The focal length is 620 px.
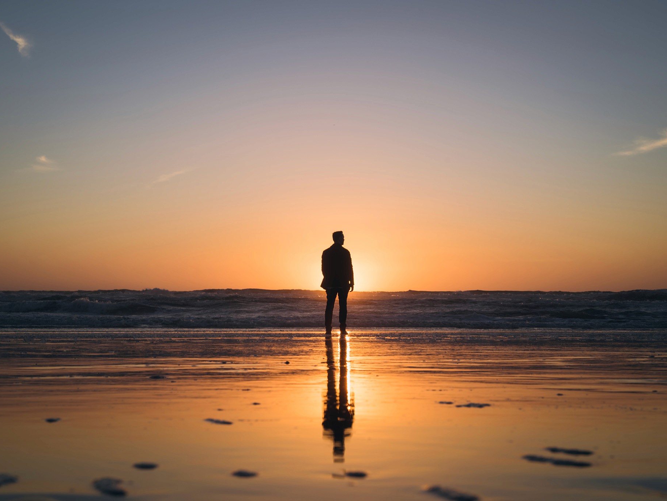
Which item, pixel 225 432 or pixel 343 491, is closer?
pixel 343 491

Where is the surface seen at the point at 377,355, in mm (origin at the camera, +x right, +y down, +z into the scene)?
(529, 1263, 7382)

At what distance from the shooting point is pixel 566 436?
291 centimetres

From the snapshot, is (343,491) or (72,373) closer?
(343,491)

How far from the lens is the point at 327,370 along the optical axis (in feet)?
18.9

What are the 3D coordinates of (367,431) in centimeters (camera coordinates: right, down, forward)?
(16, 88, 298)

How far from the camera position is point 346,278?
12962mm

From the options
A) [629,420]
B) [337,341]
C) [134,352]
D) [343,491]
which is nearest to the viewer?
[343,491]

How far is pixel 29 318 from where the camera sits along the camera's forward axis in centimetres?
1795

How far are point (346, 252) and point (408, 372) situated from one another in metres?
7.55

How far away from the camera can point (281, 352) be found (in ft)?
25.8

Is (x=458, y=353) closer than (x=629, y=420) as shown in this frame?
No

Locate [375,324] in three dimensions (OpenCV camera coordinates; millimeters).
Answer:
(1161, 2075, 17209)

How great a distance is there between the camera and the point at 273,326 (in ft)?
54.7

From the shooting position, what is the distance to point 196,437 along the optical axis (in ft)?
9.36

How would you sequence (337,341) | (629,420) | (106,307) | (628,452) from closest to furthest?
(628,452) → (629,420) → (337,341) → (106,307)

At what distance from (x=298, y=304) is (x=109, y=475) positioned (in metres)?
24.7

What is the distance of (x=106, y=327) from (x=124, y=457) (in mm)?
13470

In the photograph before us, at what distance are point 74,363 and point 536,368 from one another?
183 inches

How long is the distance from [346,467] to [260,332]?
36.7 ft

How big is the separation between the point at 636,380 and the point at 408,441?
128 inches

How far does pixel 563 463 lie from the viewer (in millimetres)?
2401

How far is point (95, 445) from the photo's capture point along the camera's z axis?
2.69 meters
